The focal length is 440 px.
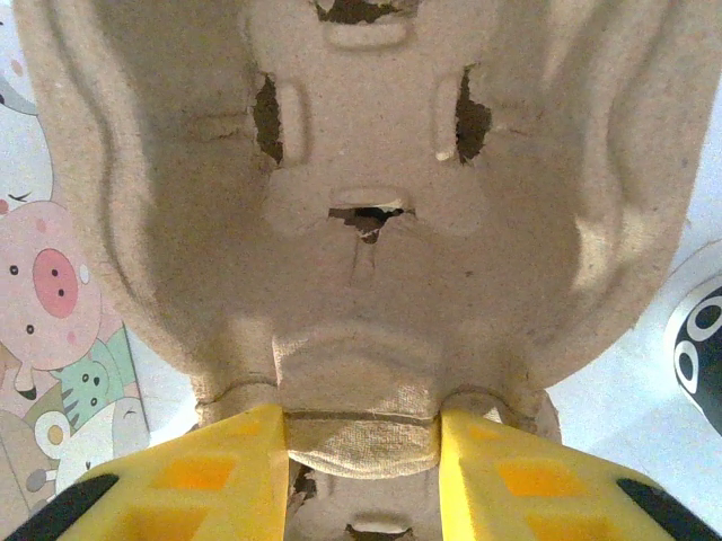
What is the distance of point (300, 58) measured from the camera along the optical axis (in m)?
0.10

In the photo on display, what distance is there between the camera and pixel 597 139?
0.238 ft

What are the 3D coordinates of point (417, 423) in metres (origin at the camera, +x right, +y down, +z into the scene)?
(0.012, 0.031, 0.089)

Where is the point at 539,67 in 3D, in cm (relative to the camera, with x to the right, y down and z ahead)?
(3.3, -3.7, 8.1)

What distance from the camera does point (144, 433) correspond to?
0.23 meters

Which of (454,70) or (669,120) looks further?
(454,70)

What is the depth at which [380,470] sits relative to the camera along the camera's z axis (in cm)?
9.2

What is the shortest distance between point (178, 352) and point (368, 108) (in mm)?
67

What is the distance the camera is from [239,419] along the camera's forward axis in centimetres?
8.3

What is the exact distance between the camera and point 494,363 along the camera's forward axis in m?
0.09

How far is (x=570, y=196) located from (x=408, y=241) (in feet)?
0.12

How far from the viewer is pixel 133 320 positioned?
8.6cm

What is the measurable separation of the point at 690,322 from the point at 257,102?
0.587 ft

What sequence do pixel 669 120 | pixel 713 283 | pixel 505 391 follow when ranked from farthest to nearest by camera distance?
pixel 713 283 > pixel 505 391 > pixel 669 120

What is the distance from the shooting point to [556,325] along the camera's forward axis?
8.5 cm

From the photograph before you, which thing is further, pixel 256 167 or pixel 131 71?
pixel 256 167

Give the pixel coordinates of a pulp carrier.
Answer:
[361,225]

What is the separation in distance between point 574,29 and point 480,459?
70 mm
